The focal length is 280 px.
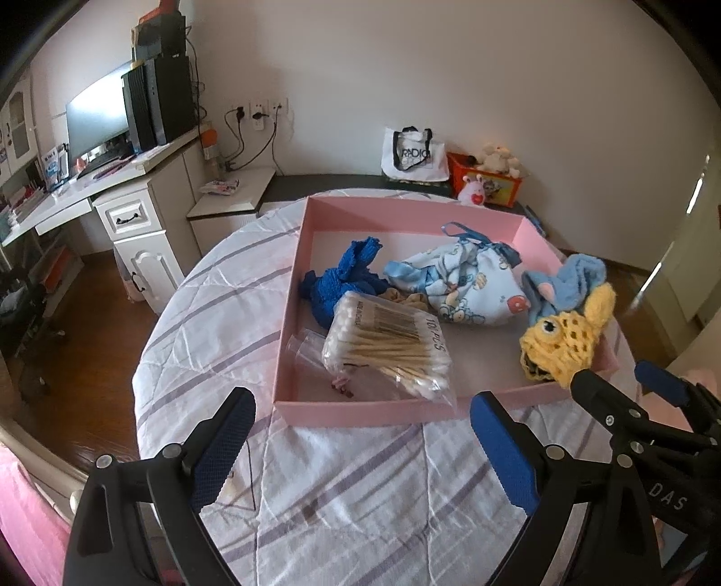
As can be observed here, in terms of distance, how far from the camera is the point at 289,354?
0.20 metres

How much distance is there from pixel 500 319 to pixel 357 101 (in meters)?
1.24

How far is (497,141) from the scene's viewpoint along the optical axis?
1.15 metres

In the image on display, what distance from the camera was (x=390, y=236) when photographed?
1.177 feet

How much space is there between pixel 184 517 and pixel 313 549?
155 mm

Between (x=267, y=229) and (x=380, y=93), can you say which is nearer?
(x=267, y=229)

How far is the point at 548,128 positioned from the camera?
104.4 centimetres

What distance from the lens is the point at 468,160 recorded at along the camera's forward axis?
46.55 inches

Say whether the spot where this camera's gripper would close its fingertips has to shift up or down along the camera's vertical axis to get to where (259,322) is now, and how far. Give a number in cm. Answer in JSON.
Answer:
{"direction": "up", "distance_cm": 2.8}

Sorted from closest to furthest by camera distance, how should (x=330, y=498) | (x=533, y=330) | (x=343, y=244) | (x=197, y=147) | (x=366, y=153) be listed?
1. (x=330, y=498)
2. (x=533, y=330)
3. (x=343, y=244)
4. (x=197, y=147)
5. (x=366, y=153)

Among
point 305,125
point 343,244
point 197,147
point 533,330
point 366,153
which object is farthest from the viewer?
point 366,153

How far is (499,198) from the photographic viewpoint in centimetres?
119.1

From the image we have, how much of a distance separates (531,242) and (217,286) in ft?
1.34

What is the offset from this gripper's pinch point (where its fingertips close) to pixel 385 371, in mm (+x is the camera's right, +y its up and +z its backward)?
(15, -1, -47)

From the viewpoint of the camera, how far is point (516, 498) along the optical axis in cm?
6.4

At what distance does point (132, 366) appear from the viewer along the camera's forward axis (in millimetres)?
971

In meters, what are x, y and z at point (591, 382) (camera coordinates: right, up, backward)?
(0.123, -0.036, -0.111)

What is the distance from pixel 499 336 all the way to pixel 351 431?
17.8cm

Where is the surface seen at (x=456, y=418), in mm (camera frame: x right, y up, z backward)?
(77, -85, -212)

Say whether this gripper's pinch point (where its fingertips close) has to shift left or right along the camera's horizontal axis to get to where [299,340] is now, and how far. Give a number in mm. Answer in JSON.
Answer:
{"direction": "left", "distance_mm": 46}

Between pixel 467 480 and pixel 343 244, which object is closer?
pixel 467 480

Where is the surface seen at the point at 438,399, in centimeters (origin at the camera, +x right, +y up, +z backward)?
(4.9, -5.4, -17.1)

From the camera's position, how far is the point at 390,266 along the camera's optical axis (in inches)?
11.83

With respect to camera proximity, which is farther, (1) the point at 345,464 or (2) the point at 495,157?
(2) the point at 495,157

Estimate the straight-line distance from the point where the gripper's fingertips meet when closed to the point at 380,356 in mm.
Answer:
49

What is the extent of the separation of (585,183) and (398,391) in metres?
2.03

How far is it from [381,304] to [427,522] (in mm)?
170
